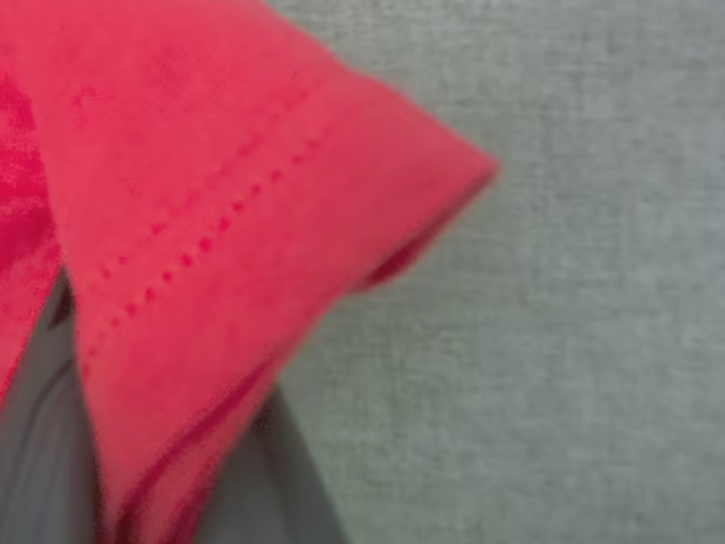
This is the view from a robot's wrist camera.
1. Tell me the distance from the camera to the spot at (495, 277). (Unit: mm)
Looks like 143 millimetres.
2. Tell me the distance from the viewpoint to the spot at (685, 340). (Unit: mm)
The spot at (685, 340) sits about 150 millimetres away.
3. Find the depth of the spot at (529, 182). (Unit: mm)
Maybe 144 millimetres.
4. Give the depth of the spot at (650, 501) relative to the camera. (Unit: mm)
Estimated at 149 millimetres.
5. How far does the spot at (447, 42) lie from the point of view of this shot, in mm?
Depth: 141 millimetres.
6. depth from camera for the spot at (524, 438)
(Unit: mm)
It's roughly 146 millimetres from the lens.
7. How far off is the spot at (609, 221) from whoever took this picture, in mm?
Approximately 147 millimetres.
